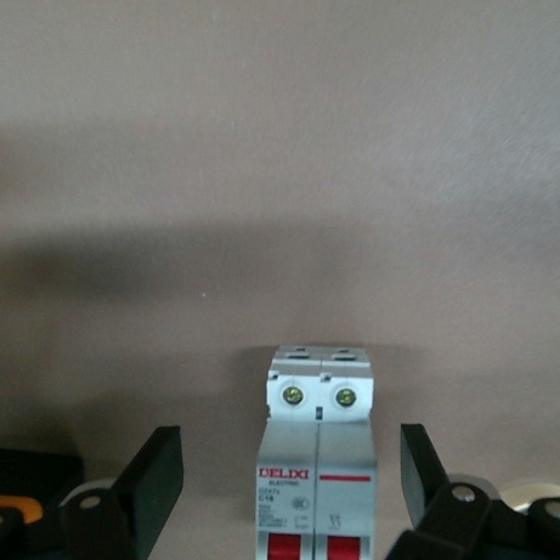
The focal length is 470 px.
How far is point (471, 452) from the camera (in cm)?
20.2
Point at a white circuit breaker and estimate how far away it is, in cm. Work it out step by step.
Location: (316, 463)
Opposite edges: (259, 453), (373, 453)
Span in pixels = 373 - 259 = 114 px
True span ≈ 3.5 cm
Distance from the camera = focal length · true span / span in pixels = 470 · 3.5 / 114 = 14.4 cm
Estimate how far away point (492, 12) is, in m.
0.178
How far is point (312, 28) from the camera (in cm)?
18.1
